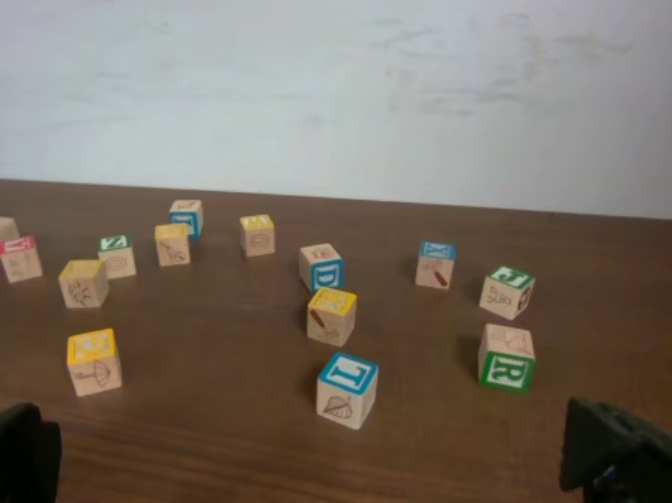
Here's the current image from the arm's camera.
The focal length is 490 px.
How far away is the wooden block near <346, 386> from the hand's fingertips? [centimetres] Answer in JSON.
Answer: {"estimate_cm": 20.9}
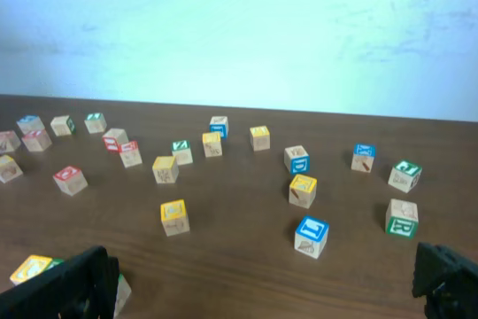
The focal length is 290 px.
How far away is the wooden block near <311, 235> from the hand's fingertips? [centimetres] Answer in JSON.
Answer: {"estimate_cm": 24.3}
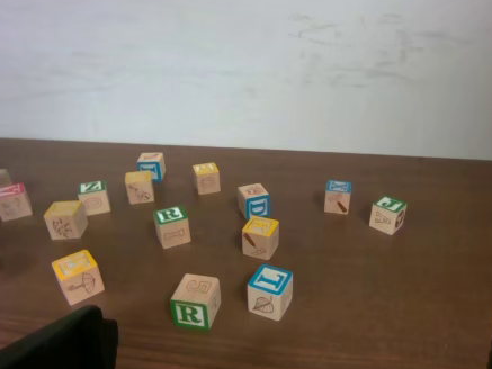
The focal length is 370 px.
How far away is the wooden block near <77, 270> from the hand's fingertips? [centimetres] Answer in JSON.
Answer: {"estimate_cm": 28.2}
